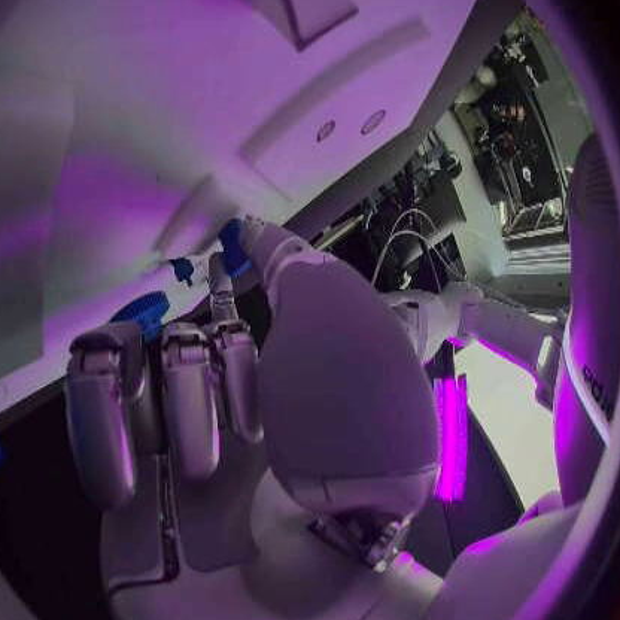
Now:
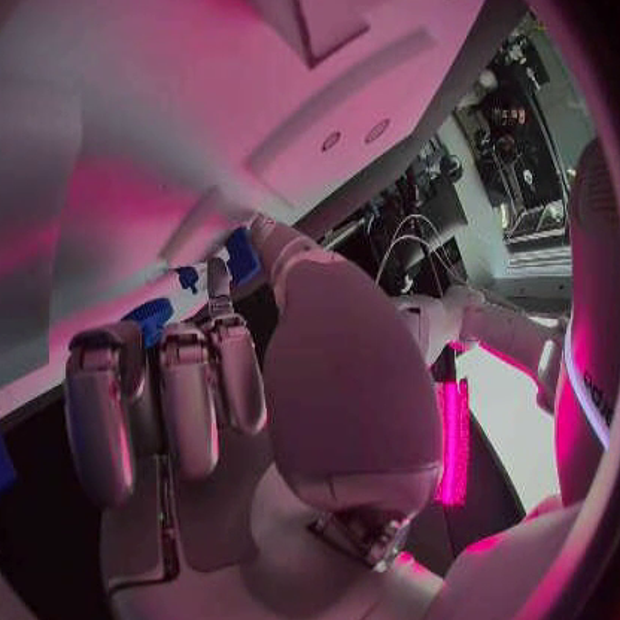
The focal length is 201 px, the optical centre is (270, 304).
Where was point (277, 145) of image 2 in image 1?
[271, 134]
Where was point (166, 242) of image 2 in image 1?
[160, 233]
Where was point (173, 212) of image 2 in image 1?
[168, 202]
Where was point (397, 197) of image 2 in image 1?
[395, 194]
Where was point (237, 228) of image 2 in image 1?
[232, 220]
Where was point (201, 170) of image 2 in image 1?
[195, 160]
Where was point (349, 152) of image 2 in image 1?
[345, 144]
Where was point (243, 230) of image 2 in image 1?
[237, 223]
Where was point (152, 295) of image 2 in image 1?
[148, 288]
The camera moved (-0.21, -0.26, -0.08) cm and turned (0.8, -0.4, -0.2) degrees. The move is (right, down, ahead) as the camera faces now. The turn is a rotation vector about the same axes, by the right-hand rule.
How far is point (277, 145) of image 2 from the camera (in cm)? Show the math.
Match in image 1: (271, 134)
Lens distortion: too large to triangulate
Depth by eye ≈ 8.2 cm
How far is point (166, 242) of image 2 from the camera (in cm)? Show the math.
Match in image 1: (160, 233)
Lens distortion: too large to triangulate
Depth by eye ≈ 9.9 cm
